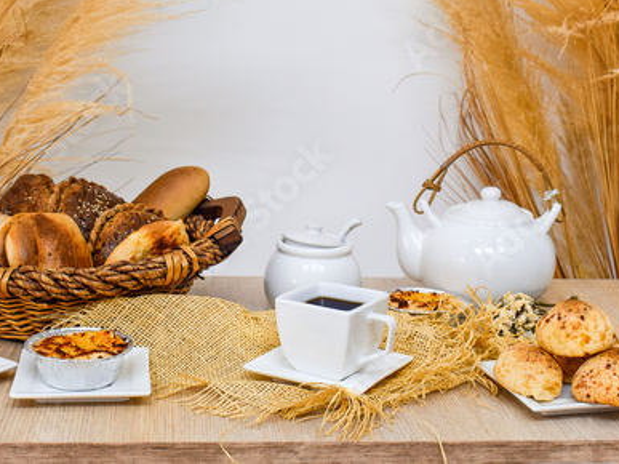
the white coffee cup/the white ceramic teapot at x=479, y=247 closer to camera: The white coffee cup
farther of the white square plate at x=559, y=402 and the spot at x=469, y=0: The spot at x=469, y=0
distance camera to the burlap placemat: 131 cm
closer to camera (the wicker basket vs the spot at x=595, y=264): The wicker basket
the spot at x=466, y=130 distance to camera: 193 cm
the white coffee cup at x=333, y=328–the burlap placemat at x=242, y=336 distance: 17 cm
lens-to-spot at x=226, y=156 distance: 194 cm
